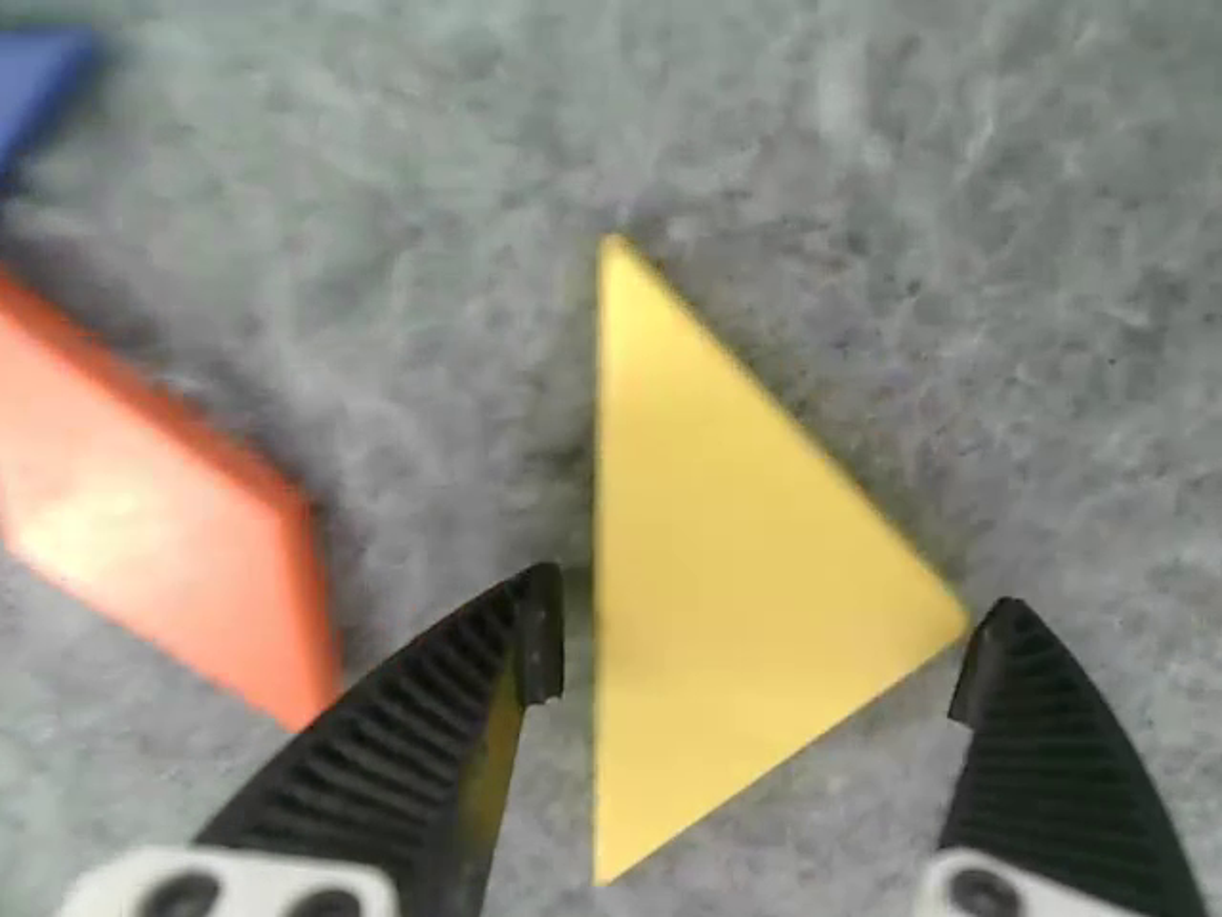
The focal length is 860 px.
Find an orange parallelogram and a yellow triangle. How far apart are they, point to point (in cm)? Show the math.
Orange parallelogram: at (163, 524), depth ≈ 10.7 cm
Yellow triangle: at (766, 602), depth ≈ 11.2 cm
Difference across the image ≈ 7.6 cm
Depth difference = 11.2 − 10.7 = 0.5 cm
Straight-line distance = √(difference across the image² + depth difference²) = √(7.6² + 0.5²) = 7.6 cm
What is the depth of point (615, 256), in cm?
9.9
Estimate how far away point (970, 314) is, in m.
0.106
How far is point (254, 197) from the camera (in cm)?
10.1
